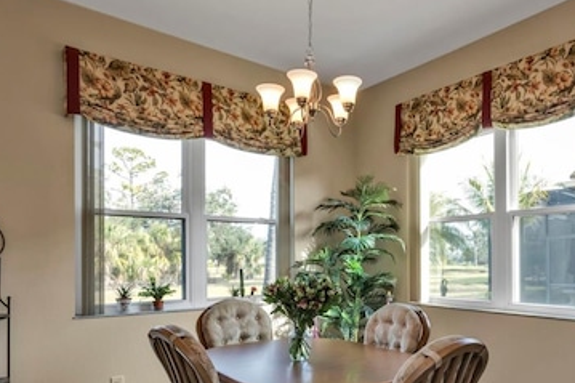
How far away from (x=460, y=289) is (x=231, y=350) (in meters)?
2.20

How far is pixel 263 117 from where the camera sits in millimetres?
4263

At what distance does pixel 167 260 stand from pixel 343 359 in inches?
79.3

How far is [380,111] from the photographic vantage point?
15.2 feet

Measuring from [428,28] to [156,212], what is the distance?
2574 mm

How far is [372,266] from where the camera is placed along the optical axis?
4.51 meters

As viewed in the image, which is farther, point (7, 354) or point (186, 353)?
point (7, 354)

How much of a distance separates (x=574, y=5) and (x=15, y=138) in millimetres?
3823

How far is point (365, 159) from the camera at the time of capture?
476 centimetres

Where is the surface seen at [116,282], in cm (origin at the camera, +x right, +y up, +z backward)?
(-127, -71, -357)

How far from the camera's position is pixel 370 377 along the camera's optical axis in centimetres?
187

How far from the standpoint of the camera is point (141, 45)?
381 cm

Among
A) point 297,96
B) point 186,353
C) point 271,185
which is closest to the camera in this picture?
point 186,353

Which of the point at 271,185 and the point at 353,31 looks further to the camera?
the point at 271,185

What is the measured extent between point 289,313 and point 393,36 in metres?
2.55

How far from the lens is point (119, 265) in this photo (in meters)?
3.60

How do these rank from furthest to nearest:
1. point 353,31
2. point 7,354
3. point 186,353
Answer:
point 353,31, point 7,354, point 186,353

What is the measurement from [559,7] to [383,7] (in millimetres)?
1222

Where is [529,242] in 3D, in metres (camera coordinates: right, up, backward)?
(1.86, -0.39, -3.29)

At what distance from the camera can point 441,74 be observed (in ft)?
13.2

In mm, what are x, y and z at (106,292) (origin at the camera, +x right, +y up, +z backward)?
(-1320, -768, -3498)

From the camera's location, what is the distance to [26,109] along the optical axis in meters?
3.34

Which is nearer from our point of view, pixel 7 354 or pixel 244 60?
pixel 7 354
